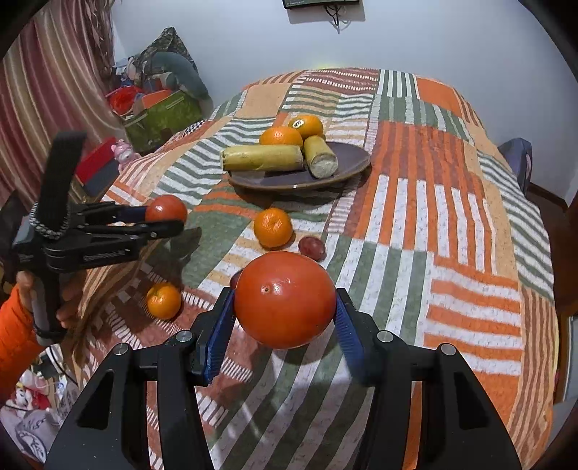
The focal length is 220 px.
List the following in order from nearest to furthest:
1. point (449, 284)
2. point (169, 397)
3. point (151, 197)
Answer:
1. point (169, 397)
2. point (449, 284)
3. point (151, 197)

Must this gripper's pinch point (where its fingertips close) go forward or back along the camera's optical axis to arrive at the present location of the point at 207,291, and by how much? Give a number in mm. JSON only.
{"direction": "forward", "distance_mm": 62}

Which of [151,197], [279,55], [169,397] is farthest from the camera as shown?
[279,55]

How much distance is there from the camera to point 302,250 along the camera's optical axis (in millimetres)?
195

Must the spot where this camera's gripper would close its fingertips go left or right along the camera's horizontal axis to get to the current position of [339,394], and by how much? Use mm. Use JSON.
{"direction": "right", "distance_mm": 35}

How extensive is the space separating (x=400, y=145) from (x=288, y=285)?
337 mm

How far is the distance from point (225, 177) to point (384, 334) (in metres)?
0.325

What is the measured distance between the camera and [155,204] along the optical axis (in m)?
0.208

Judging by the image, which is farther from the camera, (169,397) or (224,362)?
(224,362)

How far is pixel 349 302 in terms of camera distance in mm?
99

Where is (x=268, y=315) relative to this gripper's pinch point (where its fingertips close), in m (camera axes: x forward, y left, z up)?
(-0.037, 0.007, 0.004)

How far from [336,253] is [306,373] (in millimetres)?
105

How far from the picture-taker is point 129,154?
0.778 meters

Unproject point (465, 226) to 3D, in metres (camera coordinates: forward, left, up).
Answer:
(0.174, -0.189, 0.014)

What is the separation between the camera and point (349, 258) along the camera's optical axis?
18.7cm

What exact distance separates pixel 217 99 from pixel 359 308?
1720 mm

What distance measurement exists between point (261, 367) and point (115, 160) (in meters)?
1.106

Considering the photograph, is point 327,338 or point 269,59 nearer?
point 327,338

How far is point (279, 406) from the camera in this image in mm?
115

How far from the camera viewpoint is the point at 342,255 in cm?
19.1

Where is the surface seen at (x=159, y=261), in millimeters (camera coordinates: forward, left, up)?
(239, 148, -27)

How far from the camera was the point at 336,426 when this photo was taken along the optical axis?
0.320ft

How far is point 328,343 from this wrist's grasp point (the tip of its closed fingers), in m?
0.047

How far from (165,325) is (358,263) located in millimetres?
185

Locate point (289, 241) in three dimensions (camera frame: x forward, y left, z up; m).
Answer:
(0.221, -0.007, -0.002)

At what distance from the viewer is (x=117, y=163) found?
795mm

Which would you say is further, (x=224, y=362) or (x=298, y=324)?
(x=224, y=362)
